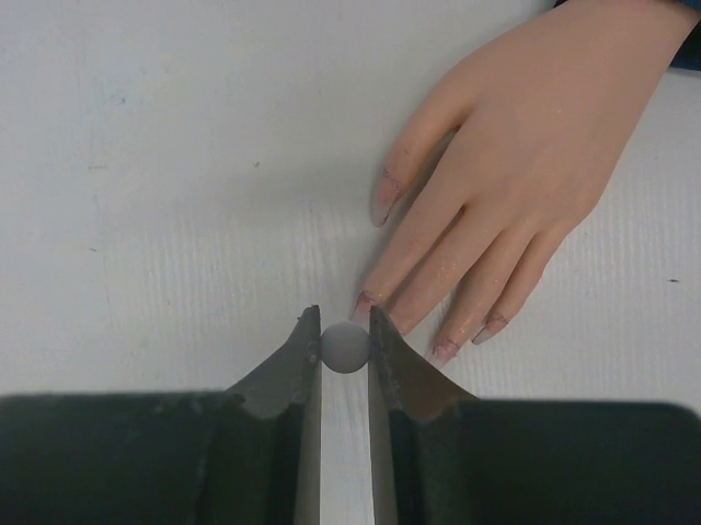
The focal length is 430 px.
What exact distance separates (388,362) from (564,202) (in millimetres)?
126

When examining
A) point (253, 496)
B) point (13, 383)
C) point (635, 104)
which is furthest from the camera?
point (13, 383)

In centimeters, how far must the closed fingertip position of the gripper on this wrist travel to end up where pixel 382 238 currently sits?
7.4

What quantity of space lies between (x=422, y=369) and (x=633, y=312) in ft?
0.557

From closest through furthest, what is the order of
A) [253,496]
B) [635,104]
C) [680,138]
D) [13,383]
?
[253,496], [635,104], [680,138], [13,383]

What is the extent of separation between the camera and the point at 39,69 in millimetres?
221

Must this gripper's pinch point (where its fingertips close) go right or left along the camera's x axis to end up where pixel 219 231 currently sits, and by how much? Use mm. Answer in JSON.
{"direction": "left", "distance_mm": 67}

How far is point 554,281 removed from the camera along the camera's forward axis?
210mm

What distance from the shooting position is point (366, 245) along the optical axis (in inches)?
8.46

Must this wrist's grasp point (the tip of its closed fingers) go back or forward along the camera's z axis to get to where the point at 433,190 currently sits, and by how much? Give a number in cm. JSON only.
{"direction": "forward", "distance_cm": 3.4}

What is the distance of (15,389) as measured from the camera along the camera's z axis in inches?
9.17

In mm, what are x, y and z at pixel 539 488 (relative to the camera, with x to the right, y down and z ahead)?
(14, 16, 30)

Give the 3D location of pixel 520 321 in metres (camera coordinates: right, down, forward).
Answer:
(0.084, 0.026, 0.213)

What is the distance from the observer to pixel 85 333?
0.228 m

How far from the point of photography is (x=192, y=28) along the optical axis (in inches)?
8.44

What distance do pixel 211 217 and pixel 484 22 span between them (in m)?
0.165

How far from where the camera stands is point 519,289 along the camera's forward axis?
0.640 ft

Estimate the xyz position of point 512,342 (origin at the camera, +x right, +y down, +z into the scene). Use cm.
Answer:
(8.0, 3.7, 21.4)

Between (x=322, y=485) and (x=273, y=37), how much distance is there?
9.12 inches

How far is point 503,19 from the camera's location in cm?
20.4

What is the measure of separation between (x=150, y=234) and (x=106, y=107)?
7.0 centimetres

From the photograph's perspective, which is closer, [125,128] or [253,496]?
[253,496]

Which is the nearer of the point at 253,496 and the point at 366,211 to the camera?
the point at 253,496

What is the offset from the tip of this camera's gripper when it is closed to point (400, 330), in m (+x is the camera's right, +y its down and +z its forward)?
(0.024, 0.012, 0.054)

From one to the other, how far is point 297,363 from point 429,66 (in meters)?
0.172

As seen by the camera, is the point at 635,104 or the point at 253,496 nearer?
the point at 253,496

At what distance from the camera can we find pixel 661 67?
170 millimetres
